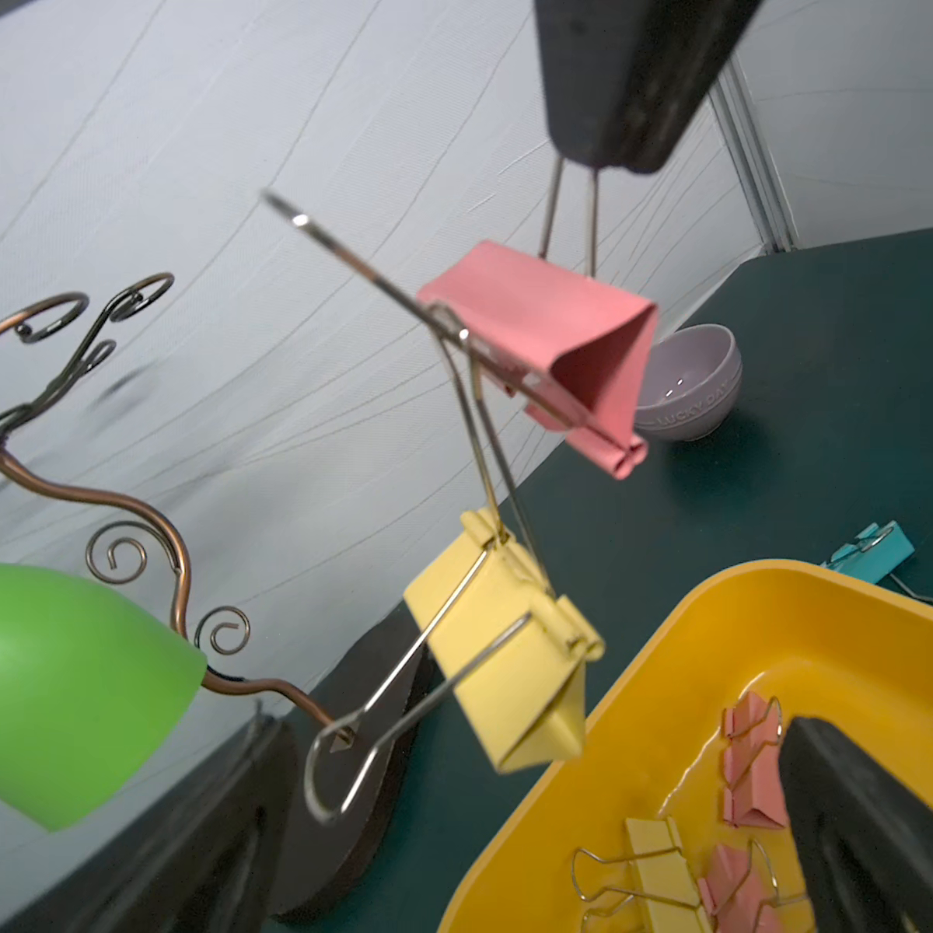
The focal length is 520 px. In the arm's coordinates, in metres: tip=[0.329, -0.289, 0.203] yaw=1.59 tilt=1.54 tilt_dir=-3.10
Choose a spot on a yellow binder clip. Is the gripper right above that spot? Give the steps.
Yellow binder clip: at (509, 655)
Going straight down, the gripper lands at: (538, 747)
Error right in the picture: about 0.002 m
Error up in the picture: about 0.009 m
Picture right, in the arm's axes = (cos(yaw), sin(yaw)) = (cos(1.59), sin(1.59)) = (-0.019, 1.000)
Picture up, in the arm's axes = (-sin(yaw), cos(yaw)) = (-1.000, -0.019)
Move = error right * picture right + error up * picture up = 0.002 * (-0.019, 1.000) + 0.009 * (-1.000, -0.019) = (-0.009, 0.002) m
Goal = tip + move = (0.329, -0.289) + (-0.009, 0.002) = (0.320, -0.287) m
Length of the move = sqrt((-0.009)^2 + 0.002^2) = 0.009 m
Lined up (within 0.02 m)? 0.009 < 0.02, so yes
